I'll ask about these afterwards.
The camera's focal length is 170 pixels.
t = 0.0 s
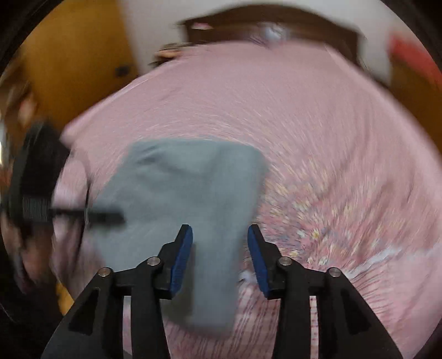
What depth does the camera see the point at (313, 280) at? 0.06 metres.
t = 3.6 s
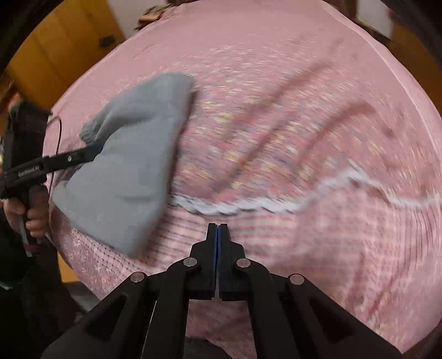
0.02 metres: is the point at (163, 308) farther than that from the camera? Yes.
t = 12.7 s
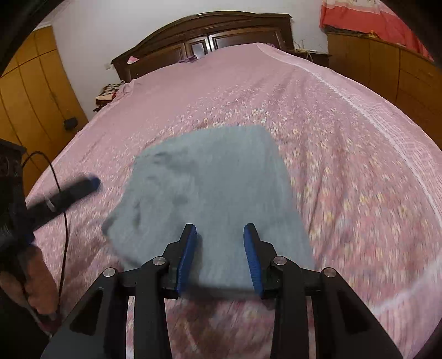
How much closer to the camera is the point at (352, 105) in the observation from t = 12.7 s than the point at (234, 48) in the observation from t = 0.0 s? 0.96 metres.
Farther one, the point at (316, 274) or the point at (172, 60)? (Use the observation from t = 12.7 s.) The point at (172, 60).
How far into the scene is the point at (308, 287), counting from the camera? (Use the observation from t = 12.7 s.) 0.06 metres.
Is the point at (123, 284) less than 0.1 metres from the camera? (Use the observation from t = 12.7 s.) Yes.
